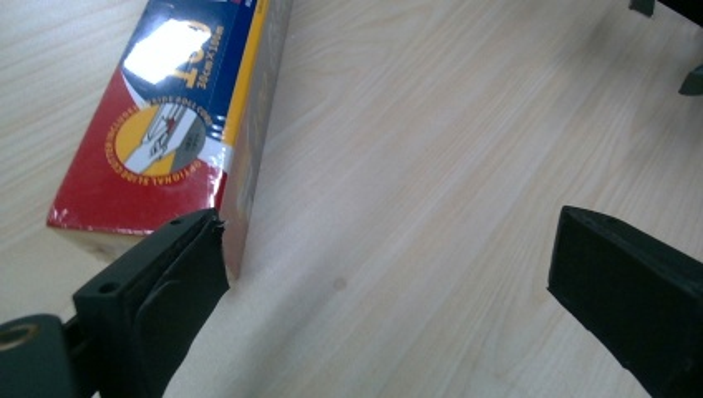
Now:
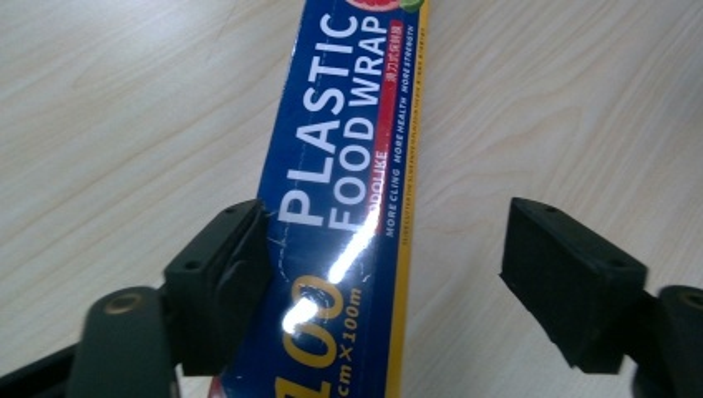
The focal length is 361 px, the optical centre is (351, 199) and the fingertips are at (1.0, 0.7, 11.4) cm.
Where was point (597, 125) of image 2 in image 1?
[445, 16]
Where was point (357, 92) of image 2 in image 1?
out of view
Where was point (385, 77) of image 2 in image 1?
out of view
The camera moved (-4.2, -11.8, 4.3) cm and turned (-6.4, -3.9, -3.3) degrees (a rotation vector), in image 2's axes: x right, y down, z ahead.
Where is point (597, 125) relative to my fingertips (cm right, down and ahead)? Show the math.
Match in image 1: (445, 16)
Lens distortion: small
With the camera's turn undone = (445, 16) rotated by (6.4, 3.9, 3.3) degrees = (492, -36)
Parallax in y = -36 - 125 = -161 px
Pixels from centre = -36 - 199 = -235 px
Depth = (focal length * move down - pixels from centre * move ahead) / parallax = (361 * (-11.8) - (-235) * 4.3) / (-161) = (-4259.8 - (-1010.5)) / (-161) = -3249.3 / (-161) = 20.2 cm
Right of the camera = (x - centre x) * depth / focal length = (597 - 351) * 20.2 / 361 = 13.8 cm
Down from the camera = (y - centre y) * depth / focal length = (125 - 199) * 20.2 / 361 = -4.1 cm
From the fingertips = (right, down, depth) - fingertips = (13.8, -4.1, 20.2) - (1.0, 0.7, 11.4) = (12.8, -4.8, 8.8) cm
Would the fingertips close on that exact spot? no
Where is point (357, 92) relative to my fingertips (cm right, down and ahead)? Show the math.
Match in image 1: out of view, so can't triangulate
Estimated depth: about 13.7 cm
Right of the camera = (x - centre x) * depth / focal length = (357 - 351) * 13.7 / 361 = 0.2 cm
Down from the camera = (y - centre y) * depth / focal length = (92 - 199) * 13.7 / 361 = -4.1 cm
From the fingertips = (right, down, depth) - fingertips = (0.2, -4.1, 13.7) - (1.0, 0.7, 11.4) = (-0.8, -4.8, 2.3) cm
Would the fingertips close on that exact spot? no
